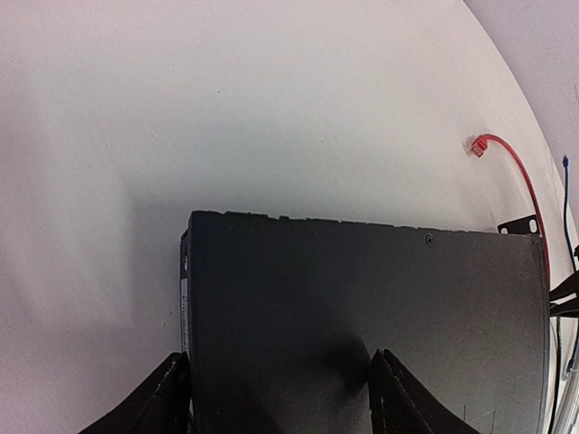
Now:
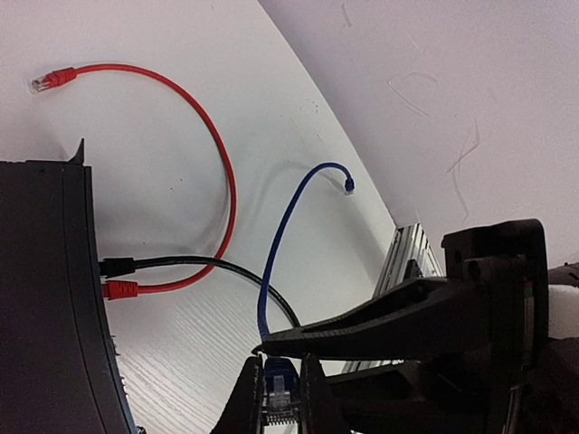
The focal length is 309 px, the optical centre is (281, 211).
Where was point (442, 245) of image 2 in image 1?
moved
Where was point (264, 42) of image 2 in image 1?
[527, 115]
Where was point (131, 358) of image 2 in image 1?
hidden
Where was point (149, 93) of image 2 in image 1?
[511, 167]
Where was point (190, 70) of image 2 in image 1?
[516, 145]
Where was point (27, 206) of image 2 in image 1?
[534, 267]
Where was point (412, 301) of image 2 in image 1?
moved
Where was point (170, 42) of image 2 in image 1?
[502, 117]
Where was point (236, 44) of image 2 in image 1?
[521, 119]
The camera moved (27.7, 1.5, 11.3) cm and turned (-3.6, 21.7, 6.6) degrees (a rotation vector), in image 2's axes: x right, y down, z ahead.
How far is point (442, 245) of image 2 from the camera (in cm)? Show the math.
In image 1: it moved, so can't triangulate
Estimated depth ≈ 13.6 cm
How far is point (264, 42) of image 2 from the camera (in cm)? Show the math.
In image 1: (527, 115)
Lens distortion: too large to triangulate
Estimated depth ≈ 44.4 cm
